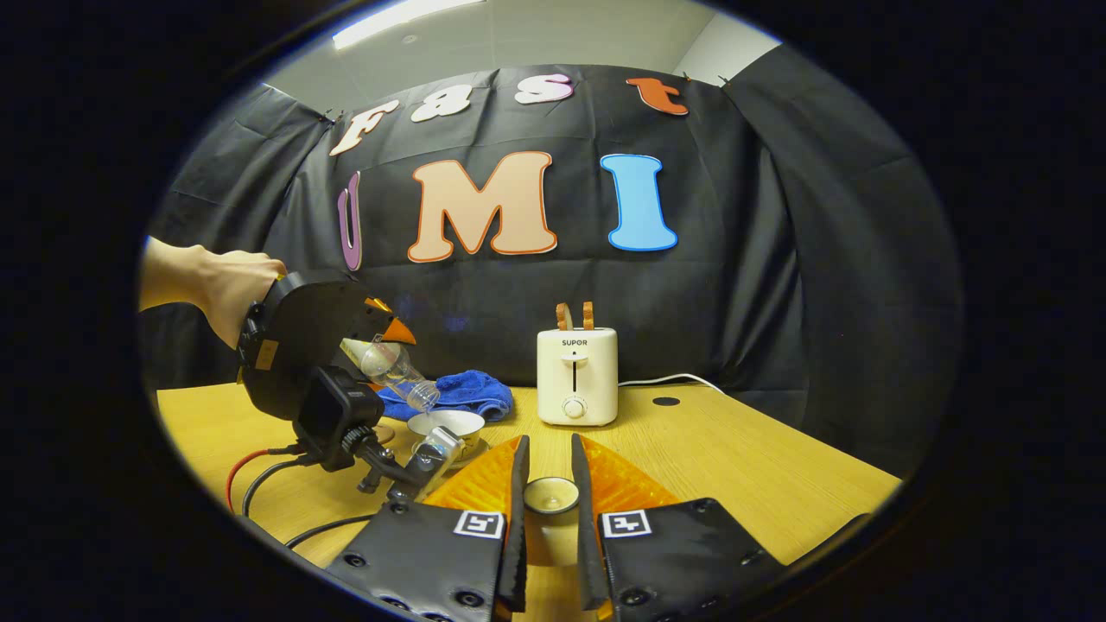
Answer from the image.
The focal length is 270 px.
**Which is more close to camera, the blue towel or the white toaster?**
The white toaster.

